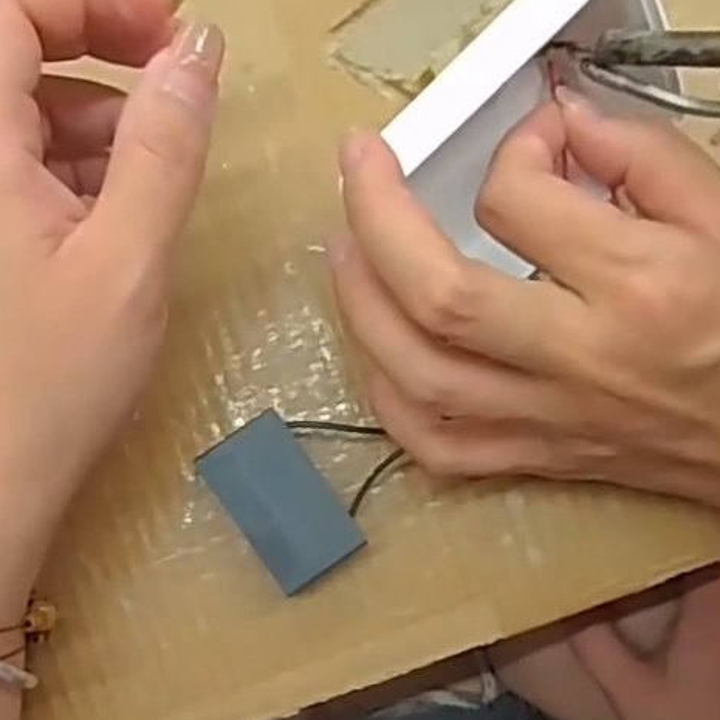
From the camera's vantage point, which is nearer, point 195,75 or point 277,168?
point 195,75

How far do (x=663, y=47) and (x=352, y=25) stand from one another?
0.315 feet

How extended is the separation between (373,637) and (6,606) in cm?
10.6

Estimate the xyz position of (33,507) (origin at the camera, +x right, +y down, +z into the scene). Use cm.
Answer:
(-7.6, 3.4, 20.4)

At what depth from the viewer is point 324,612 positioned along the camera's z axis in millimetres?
263

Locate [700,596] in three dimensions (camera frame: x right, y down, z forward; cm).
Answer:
(13.2, 9.4, 35.8)

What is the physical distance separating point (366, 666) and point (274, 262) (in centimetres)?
12.5

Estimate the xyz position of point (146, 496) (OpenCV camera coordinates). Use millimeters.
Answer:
(-65, 42, 270)

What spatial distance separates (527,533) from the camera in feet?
0.883

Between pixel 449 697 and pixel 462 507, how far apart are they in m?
0.221

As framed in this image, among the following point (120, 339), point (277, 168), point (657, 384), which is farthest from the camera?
point (277, 168)

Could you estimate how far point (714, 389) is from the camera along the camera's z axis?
221mm

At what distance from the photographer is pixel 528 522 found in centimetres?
27.0

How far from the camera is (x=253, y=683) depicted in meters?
0.259

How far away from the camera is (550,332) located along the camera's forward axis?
0.212m

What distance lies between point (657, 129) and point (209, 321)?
0.132 meters

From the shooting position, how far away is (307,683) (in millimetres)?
260

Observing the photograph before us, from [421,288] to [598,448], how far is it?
6.9 centimetres

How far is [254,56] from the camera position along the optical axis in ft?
0.965

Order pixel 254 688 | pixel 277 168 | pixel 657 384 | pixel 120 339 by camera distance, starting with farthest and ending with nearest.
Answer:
pixel 277 168 > pixel 254 688 > pixel 657 384 > pixel 120 339

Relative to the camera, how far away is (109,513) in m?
0.268

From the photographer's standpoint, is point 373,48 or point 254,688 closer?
point 254,688
